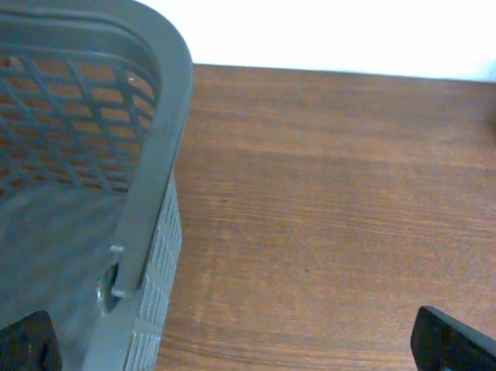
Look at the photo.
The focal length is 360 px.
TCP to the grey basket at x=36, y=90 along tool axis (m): 0.229
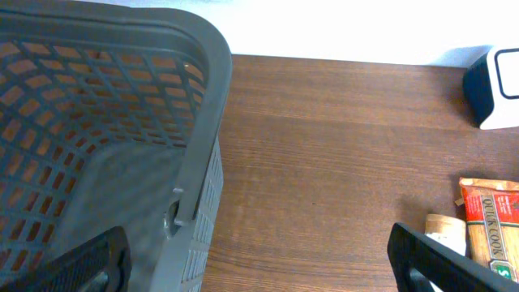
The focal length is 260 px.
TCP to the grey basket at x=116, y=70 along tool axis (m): 0.238
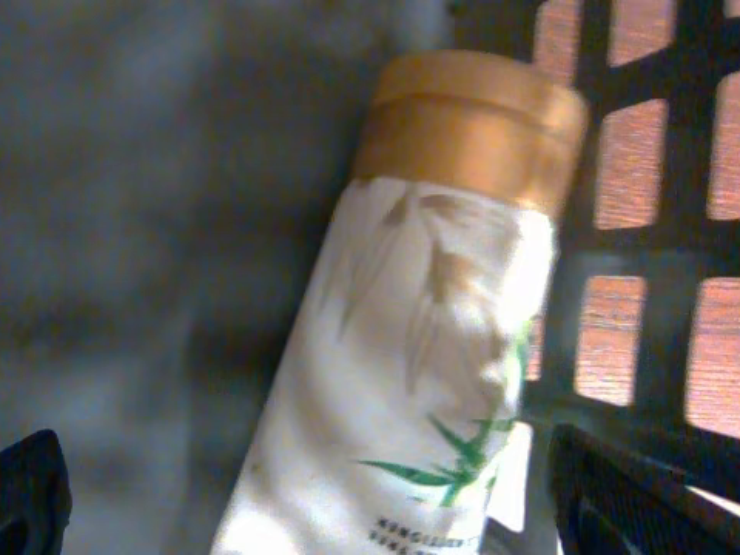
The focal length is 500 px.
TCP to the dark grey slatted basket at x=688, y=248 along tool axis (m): 0.011
